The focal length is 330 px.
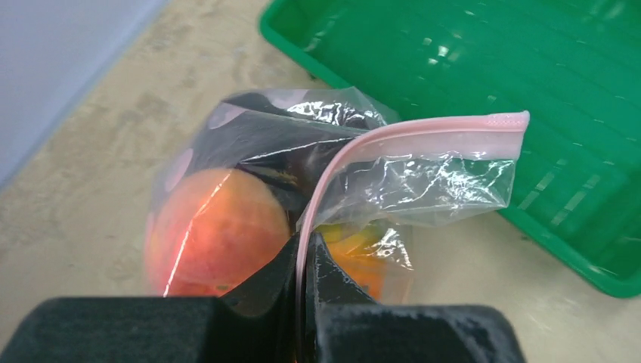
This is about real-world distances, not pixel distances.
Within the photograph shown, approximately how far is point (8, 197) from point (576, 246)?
684 millimetres

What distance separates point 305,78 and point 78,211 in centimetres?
34.2

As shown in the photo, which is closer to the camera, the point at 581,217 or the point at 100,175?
the point at 581,217

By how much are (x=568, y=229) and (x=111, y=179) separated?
498 mm

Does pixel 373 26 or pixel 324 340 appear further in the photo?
pixel 373 26

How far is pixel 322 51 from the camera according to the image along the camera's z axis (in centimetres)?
35.2

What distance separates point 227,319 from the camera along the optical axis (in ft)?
0.115

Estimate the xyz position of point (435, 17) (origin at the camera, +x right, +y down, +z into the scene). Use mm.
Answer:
(110, -167, 323)

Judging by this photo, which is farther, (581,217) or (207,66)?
(207,66)

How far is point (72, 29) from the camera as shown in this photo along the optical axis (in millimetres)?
406

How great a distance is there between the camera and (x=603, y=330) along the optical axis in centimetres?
25.3

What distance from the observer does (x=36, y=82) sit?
0.422 metres

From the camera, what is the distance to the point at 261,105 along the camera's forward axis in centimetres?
17.9

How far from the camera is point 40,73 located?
0.417 m

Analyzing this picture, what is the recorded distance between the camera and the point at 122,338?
0.098ft

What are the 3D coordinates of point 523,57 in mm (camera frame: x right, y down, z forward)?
(182, -116, 295)

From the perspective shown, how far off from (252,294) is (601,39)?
361 millimetres

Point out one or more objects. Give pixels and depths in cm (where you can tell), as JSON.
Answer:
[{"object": "red-orange round fruit", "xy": [215, 227]}, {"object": "pink zipper", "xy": [423, 126], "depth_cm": 11.6}, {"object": "zip-top bag", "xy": [423, 181], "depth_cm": 12.6}]
